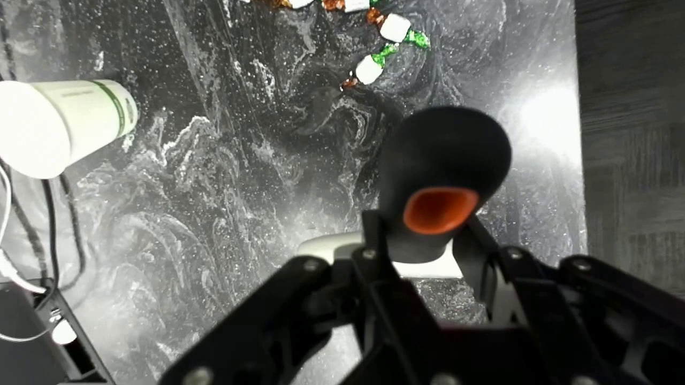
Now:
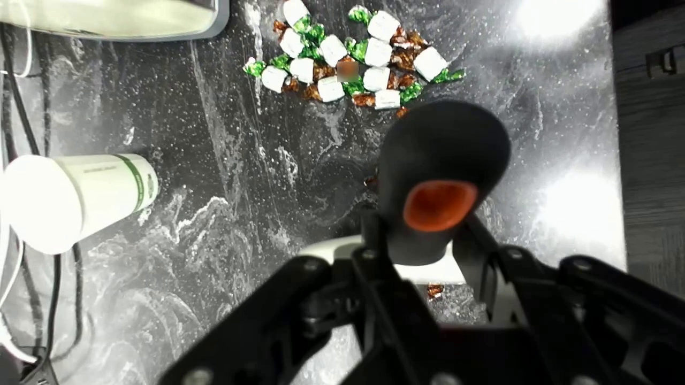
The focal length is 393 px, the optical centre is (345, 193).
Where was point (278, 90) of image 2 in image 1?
[247, 1]
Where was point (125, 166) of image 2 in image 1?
[102, 91]
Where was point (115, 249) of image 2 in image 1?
[104, 178]
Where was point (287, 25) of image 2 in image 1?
out of view
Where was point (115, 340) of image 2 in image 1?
[119, 264]
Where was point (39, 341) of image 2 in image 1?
[45, 273]
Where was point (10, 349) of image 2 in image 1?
[18, 282]
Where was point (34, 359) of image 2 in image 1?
[43, 290]
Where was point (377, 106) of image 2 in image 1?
[347, 8]
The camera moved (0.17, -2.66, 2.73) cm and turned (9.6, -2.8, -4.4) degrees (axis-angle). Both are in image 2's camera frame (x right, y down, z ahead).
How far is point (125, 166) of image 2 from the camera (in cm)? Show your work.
Same point in image 1: (102, 91)
Lens distortion: small
Without the rotation = (102, 91) rotated by (-9.6, 2.8, 4.4) degrees = (140, 144)
Disparity in y = 144 − 166 = -22 px
Pixels from centre = 144 − 193 = -49 px
Depth = (focal length × move down − pixels from centre × move ahead) ÷ disparity = (393 × (-2.66) − (-49) × 2.73) ÷ (-22) = (-1045.38 − (-133.77)) ÷ (-22) = -911.61 ÷ (-22) = 41.4 cm
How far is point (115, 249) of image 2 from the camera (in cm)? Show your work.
Same point in image 1: (104, 178)
Lens distortion: small
Without the rotation = (104, 178) rotated by (-9.6, 2.8, 4.4) degrees = (128, 226)
Disparity in y = 226 − 249 = -23 px
Pixels from centre = 226 − 193 = 33 px
Depth = (focal length × move down − pixels from centre × move ahead) ÷ disparity = (393 × (-2.66) − 33 × 2.73) ÷ (-23) = (-1045.38 − 90.09) ÷ (-23) = -1135.47 ÷ (-23) = 49.4 cm
